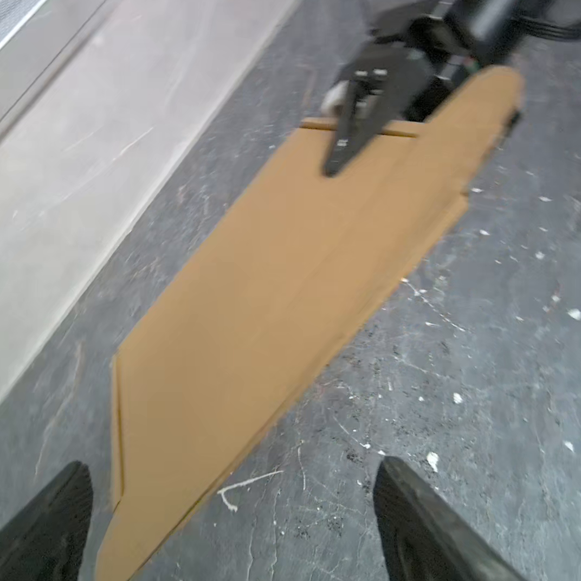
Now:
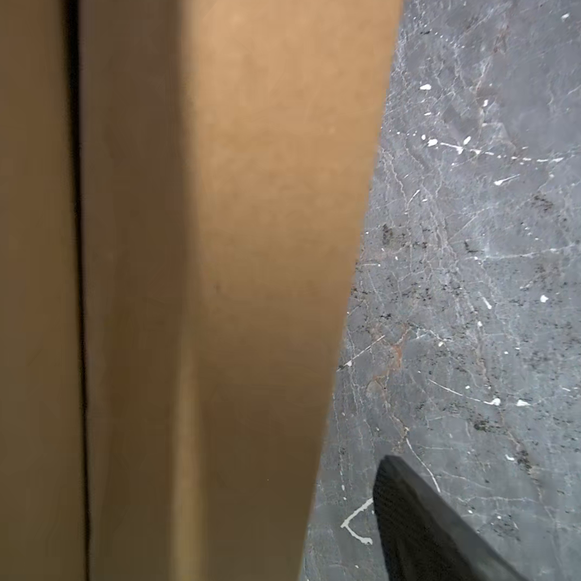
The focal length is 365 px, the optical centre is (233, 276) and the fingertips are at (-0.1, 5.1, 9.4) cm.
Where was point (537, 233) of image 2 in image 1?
[434, 362]
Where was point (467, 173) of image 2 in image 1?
[414, 308]
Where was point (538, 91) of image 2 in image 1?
[469, 289]
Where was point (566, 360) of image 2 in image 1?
[416, 438]
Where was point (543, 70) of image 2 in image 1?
[476, 280]
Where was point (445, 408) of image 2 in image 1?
[334, 438]
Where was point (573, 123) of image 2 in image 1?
[477, 315]
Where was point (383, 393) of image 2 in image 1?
[298, 412]
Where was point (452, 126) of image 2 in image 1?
[419, 278]
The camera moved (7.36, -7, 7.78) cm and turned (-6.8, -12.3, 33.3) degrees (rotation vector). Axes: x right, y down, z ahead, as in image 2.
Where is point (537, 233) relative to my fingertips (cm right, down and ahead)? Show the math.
Match in image 1: (434, 362)
Lens distortion: small, but non-square pixels can throw off triangulation
Depth ~ 20.1 cm
Right of the camera ~ 16.8 cm
Down from the camera ~ -2.2 cm
From the fingertips = (right, down, depth) - fingertips = (16.8, -2.2, 20.1) - (-0.1, 5.1, 9.4) = (16.9, -7.3, 10.7) cm
If I closed now, would that point be between the fingertips? no
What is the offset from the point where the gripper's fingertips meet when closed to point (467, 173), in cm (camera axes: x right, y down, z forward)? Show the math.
Match in image 1: (414, 308)
Lens distortion: small, but non-square pixels can throw off triangulation
Depth ~ 22.7 cm
Right of the camera ~ 14.6 cm
Down from the camera ~ -6.0 cm
From the fingertips = (right, down, depth) - fingertips = (14.6, -6.0, 22.7) - (-0.1, 5.1, 9.4) = (14.7, -11.1, 13.3) cm
If I closed now, would that point be between the fingertips? no
